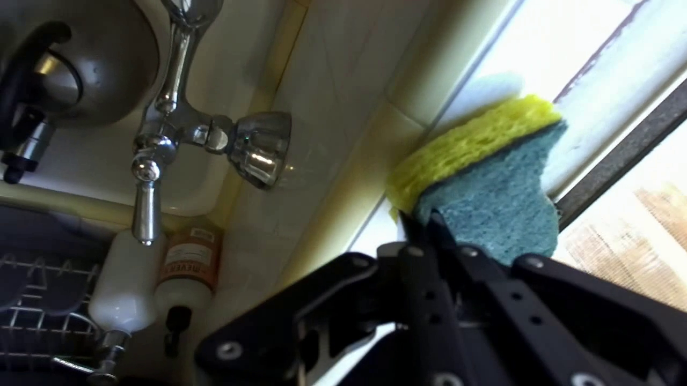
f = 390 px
The depth of the sponge at (496,198) is 16.1 centimetres.
Comparing the surface at (163,199) with the surface at (287,134), the nearer to the camera is the surface at (287,134).
Relative to the camera, the surface at (620,149) sits at a depth of 23.8 centimetres.
The surface at (448,354) has a depth from the camera of 7.5 centimetres.
The depth of the surface at (642,143) is 22.9 centimetres.
Measured from the camera, the closer of the surface at (527,259) and the surface at (257,153) is the surface at (527,259).
